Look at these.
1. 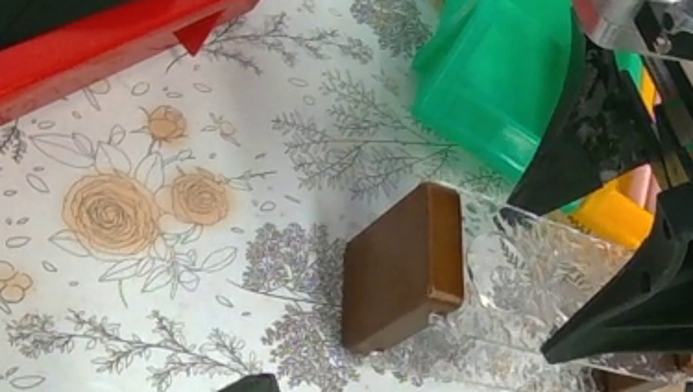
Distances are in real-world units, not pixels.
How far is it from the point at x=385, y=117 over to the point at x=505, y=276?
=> 0.117 metres
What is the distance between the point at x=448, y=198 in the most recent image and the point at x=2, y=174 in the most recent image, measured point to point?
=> 0.183 metres
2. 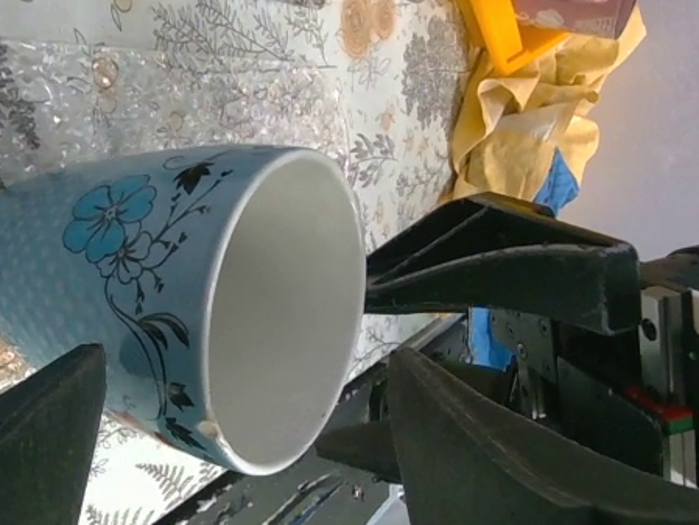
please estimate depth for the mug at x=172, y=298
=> 0.137 metres
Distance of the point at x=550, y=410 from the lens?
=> 0.244 metres
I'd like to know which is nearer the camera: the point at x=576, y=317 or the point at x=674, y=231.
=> The point at x=576, y=317
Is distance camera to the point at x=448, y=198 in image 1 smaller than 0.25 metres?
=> No
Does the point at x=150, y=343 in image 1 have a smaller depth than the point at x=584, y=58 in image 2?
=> Yes
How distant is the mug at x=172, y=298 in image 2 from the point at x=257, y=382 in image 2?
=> 0.064 metres
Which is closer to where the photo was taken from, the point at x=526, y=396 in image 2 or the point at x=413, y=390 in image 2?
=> The point at x=413, y=390 in image 2
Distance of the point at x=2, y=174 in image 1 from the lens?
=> 0.353 metres
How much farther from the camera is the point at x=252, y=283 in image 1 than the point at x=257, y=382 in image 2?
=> 0.189 metres
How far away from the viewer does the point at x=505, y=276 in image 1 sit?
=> 0.466 metres
